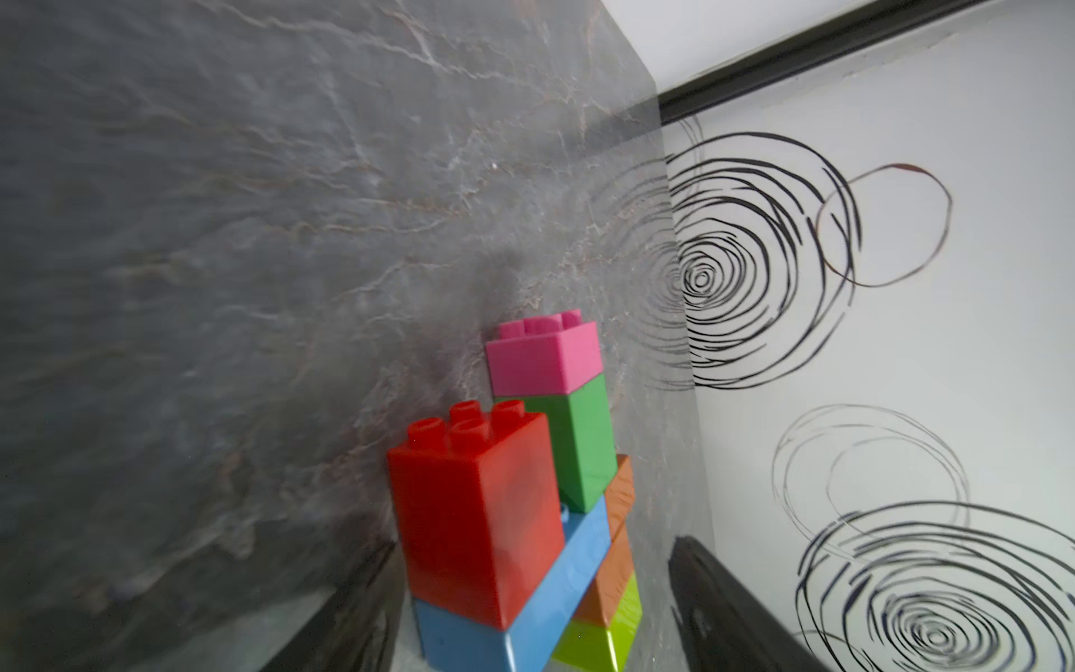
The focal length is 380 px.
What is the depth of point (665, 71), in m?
0.45
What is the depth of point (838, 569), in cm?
51.5
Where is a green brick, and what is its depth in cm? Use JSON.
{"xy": [580, 418], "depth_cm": 12.2}
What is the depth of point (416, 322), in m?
0.11
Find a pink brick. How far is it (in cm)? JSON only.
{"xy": [546, 351], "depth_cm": 11.9}
